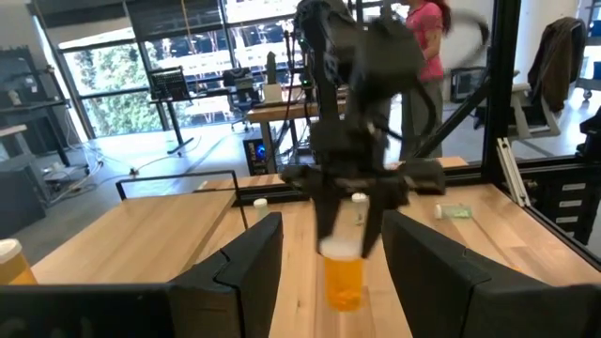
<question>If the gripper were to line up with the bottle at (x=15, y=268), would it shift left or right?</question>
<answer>Left.</answer>
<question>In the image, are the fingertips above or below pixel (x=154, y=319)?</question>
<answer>Above.</answer>
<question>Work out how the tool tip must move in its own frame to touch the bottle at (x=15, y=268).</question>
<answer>Left 10.4 inches; down 4.5 inches; forward 4.8 inches.</answer>
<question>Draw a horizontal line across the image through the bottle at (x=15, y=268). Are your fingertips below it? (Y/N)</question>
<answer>N.</answer>
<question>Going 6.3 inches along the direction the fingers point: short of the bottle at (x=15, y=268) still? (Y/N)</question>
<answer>N.</answer>
